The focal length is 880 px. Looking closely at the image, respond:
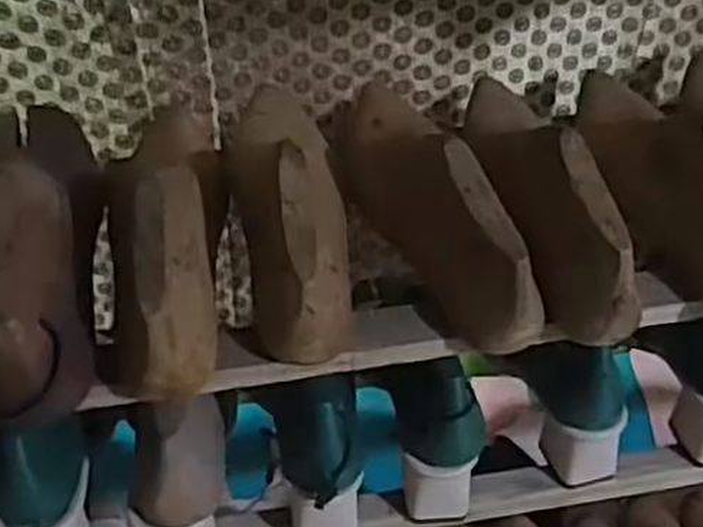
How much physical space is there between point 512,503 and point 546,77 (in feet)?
1.295

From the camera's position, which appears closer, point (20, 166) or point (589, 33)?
point (20, 166)

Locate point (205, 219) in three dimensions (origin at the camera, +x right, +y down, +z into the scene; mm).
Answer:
(-89, -27, 537)

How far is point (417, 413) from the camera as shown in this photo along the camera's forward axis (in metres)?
0.573

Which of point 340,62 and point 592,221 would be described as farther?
point 340,62

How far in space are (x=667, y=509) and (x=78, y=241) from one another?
0.546 meters

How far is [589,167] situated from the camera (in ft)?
1.646

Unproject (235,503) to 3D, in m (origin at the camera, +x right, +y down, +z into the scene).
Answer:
(-0.121, 0.250, 0.915)

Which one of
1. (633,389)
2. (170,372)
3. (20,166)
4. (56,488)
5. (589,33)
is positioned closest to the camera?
(170,372)

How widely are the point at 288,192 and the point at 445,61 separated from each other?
353mm

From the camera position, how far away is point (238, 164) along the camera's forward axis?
0.573 metres

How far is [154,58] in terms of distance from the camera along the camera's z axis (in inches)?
29.08

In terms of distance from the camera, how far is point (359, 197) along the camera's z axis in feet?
1.914

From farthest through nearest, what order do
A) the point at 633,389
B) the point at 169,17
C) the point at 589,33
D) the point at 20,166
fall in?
the point at 633,389, the point at 589,33, the point at 169,17, the point at 20,166

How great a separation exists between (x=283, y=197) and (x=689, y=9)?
0.506 m

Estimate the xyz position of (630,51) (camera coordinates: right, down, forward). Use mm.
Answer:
(258, -197, 807)

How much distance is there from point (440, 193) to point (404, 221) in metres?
0.044

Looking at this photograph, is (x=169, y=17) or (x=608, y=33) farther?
(x=608, y=33)

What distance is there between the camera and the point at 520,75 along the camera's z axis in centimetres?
80.8

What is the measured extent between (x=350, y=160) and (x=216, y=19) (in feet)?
0.687

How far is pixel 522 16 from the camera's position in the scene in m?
0.772

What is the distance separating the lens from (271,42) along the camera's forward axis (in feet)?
2.435

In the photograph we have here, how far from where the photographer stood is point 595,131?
2.000 ft
